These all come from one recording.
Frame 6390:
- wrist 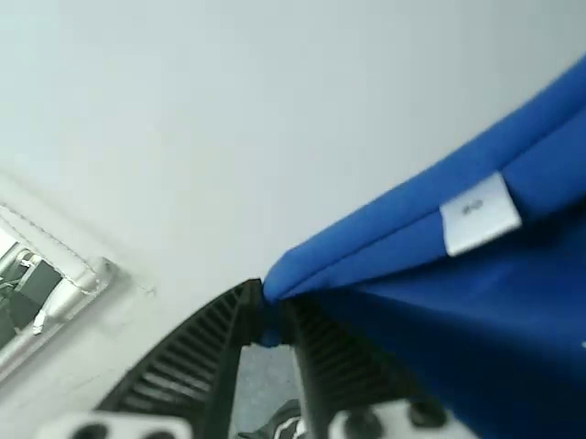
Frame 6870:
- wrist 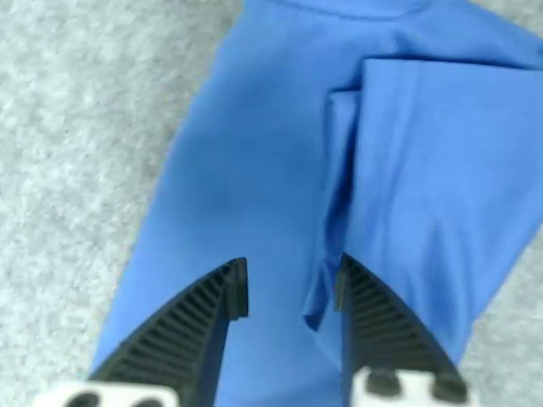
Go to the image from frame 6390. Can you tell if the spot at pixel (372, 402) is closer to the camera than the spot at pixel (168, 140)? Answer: yes
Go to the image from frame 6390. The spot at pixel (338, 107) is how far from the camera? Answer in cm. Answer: Close to 57.1 centimeters.
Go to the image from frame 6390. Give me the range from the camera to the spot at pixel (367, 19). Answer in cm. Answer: Approximately 52.8 centimeters.
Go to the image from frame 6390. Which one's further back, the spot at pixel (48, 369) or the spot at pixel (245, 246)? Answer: That's the spot at pixel (48, 369).
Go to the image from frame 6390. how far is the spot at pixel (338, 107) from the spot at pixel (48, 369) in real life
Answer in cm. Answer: Looks like 72.7 centimeters.
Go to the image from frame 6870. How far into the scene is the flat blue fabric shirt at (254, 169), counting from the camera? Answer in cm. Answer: The camera is 14.8 centimeters from the flat blue fabric shirt at (254, 169).
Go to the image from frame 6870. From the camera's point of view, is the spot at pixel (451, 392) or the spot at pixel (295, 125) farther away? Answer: the spot at pixel (295, 125)
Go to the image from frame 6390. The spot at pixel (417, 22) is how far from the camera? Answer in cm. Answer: 53.1 centimeters.
